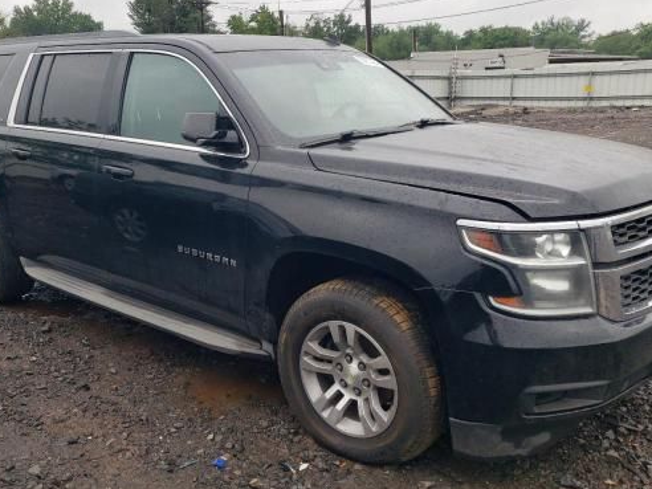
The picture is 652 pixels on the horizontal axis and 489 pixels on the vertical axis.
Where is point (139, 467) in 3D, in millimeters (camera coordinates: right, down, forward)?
(-870, 1039, 3111)

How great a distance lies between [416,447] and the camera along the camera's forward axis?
9.58 ft

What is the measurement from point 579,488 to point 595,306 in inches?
34.1

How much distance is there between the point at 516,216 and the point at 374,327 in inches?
29.5

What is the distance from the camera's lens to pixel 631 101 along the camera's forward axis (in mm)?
24455

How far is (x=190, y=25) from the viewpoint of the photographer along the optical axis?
237ft

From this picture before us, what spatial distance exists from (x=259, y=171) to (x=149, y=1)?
8227 centimetres

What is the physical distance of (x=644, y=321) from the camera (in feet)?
8.98

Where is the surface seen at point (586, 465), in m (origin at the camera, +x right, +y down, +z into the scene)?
(1.17, 0.99, 3.07)

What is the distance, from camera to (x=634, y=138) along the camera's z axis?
44.7ft

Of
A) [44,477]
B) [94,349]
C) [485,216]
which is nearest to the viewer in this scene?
[485,216]

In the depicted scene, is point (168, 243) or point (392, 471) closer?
point (392, 471)

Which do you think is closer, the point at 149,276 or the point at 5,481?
the point at 5,481

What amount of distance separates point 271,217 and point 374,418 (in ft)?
3.38

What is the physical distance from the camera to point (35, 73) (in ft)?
15.1

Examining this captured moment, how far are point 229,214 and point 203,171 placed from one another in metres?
0.30

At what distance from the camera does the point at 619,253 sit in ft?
8.71

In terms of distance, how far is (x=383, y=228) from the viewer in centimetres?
279

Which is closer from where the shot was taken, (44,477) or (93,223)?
(44,477)

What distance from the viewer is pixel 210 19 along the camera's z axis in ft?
233

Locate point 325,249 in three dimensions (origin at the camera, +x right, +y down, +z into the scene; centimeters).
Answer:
(0, 2, 297)

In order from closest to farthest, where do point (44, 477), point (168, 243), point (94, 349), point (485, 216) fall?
point (485, 216) < point (44, 477) < point (168, 243) < point (94, 349)

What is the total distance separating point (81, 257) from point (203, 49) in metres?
1.59
